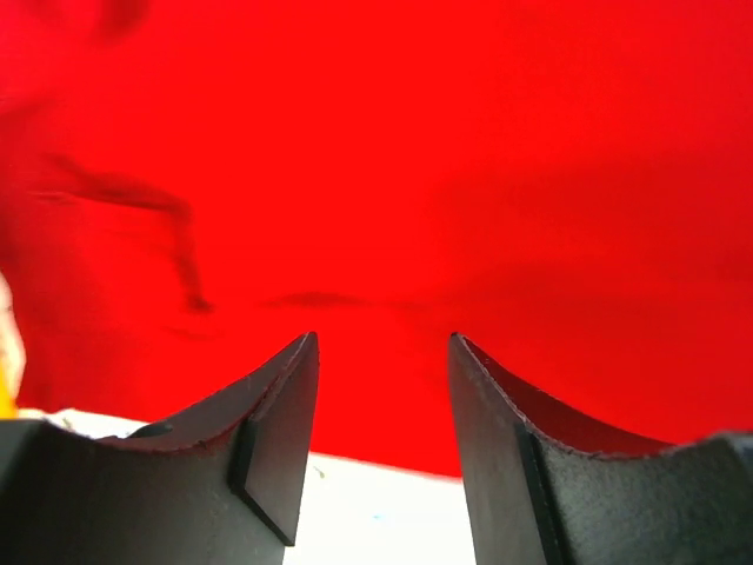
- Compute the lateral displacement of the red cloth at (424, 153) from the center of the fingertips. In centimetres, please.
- 2.1 cm right
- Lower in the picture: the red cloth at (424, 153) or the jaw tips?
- the jaw tips
